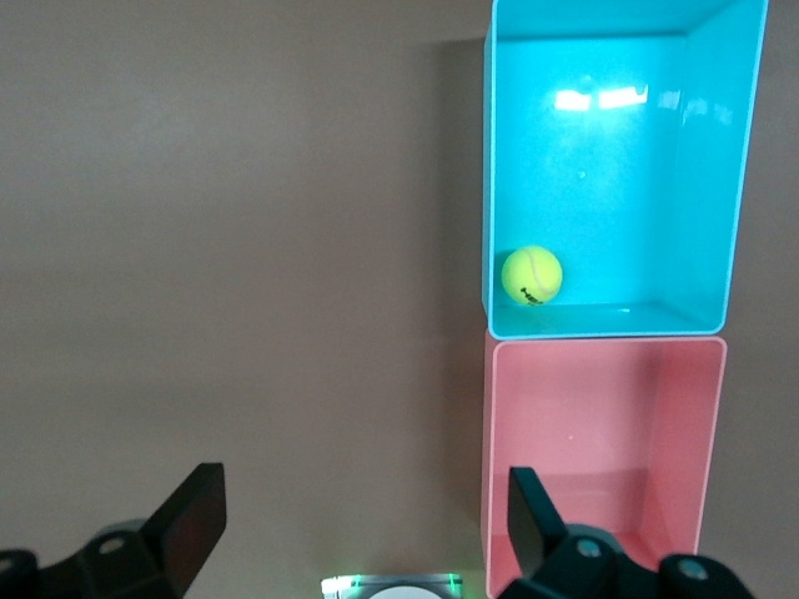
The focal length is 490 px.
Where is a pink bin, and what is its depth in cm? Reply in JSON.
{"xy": [612, 417], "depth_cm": 61.6}
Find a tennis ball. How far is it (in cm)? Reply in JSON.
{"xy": [531, 271], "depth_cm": 51.4}
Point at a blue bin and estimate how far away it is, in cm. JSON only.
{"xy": [619, 100], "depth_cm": 53.2}
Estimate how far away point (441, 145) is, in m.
0.541
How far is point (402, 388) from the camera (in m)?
0.607
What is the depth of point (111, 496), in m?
0.639
